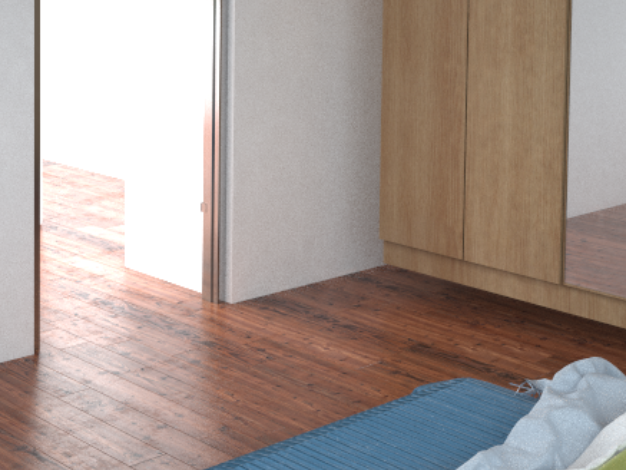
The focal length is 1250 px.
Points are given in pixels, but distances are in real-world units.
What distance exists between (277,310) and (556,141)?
1.30 meters

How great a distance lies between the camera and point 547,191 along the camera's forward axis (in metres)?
4.73

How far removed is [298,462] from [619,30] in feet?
7.13

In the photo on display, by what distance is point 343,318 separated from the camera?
5.05 meters

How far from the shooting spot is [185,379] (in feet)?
14.3

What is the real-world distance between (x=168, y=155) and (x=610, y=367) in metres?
2.46

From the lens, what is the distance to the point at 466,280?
511 centimetres

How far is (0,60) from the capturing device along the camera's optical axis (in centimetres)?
419

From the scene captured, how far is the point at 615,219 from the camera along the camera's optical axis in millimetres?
4572

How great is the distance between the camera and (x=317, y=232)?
216 inches

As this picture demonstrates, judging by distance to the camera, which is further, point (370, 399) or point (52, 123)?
point (52, 123)

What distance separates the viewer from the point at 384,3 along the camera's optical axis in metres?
5.12

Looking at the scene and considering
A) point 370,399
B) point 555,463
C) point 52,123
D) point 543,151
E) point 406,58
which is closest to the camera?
point 555,463

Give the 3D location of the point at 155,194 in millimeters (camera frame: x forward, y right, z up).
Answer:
(5455, -684, 176)

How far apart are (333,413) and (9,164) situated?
1.37m

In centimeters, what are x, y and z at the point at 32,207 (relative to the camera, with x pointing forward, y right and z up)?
(441, -99, 10)

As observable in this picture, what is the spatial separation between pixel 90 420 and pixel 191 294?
138cm

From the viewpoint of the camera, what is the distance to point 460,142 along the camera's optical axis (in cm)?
497

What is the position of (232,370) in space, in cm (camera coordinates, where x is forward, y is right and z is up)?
(445, -28, -45)

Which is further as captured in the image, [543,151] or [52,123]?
[52,123]

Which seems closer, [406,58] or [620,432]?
[620,432]

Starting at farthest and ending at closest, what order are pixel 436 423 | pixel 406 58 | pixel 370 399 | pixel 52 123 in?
pixel 52 123, pixel 406 58, pixel 370 399, pixel 436 423

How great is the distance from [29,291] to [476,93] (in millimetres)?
1843
